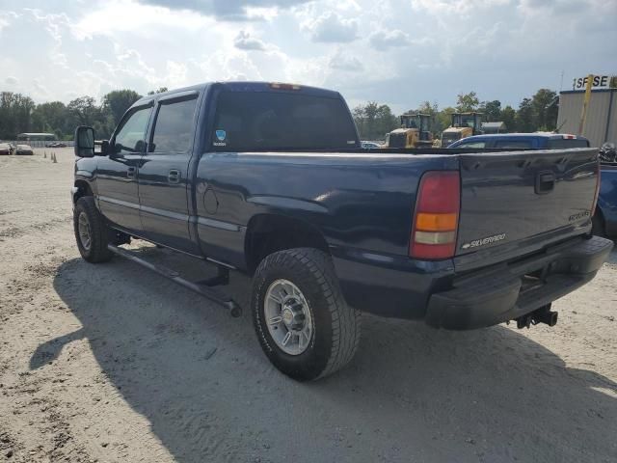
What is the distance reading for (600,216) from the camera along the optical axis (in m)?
6.74

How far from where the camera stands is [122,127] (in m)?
5.32

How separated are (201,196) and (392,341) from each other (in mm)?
1903

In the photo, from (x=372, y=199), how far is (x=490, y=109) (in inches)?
3153

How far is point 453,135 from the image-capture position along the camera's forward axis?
931 inches

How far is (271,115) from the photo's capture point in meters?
4.18

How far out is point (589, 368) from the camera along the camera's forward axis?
10.8 ft

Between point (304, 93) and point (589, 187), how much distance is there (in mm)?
2549

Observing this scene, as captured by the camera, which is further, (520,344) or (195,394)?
(520,344)

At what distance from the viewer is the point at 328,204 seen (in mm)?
2709

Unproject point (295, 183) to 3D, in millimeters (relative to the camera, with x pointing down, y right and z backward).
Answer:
(-295, -81, -2914)

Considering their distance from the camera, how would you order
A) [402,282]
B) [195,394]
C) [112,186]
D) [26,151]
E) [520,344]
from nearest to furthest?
[402,282]
[195,394]
[520,344]
[112,186]
[26,151]

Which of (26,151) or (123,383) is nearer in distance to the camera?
(123,383)

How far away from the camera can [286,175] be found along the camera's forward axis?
9.75 ft

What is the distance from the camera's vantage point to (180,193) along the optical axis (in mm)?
3906

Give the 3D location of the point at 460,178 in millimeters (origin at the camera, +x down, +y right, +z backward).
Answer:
(-260, 751, -2328)

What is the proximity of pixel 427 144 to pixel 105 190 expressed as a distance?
1863cm

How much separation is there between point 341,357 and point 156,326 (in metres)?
1.88

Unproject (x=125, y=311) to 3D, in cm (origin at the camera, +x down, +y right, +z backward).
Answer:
(74, -170, -438)

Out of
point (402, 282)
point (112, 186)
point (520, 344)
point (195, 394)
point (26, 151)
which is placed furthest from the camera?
point (26, 151)

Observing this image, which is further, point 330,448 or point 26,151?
point 26,151

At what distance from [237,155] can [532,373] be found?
2563mm

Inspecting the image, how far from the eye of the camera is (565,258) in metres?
3.10
